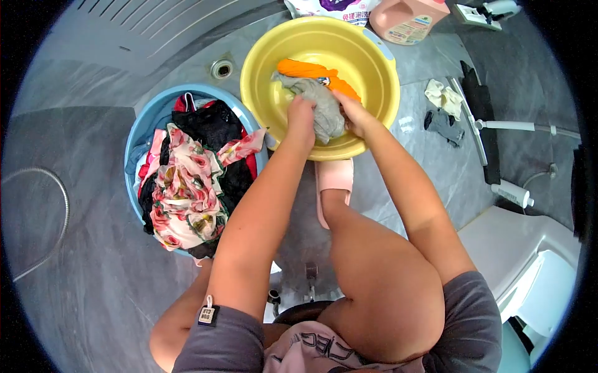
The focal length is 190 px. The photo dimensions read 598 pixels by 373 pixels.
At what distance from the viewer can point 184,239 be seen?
406mm

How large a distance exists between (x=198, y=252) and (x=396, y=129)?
673 millimetres

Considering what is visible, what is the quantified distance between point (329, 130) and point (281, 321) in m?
0.559

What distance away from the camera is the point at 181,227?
0.390 metres

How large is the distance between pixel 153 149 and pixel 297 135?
14.62 inches

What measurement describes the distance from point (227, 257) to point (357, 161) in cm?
46.3

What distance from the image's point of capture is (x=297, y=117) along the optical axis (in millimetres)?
319

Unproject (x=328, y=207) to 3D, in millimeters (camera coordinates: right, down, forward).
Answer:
(86, 33, 477)

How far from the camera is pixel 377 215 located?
582 mm

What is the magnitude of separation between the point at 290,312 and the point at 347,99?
0.608m

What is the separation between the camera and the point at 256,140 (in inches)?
14.78

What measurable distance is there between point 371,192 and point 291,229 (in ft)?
1.025

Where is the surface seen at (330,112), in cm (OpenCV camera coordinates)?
(7.5, -17.0, 37.0)

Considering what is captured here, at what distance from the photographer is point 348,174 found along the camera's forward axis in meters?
0.505

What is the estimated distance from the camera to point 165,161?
39.3 centimetres

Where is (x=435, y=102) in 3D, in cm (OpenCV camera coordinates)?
(47.3, -31.0, 46.1)

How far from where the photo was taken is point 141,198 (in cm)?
41.5

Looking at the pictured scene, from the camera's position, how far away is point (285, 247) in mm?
695
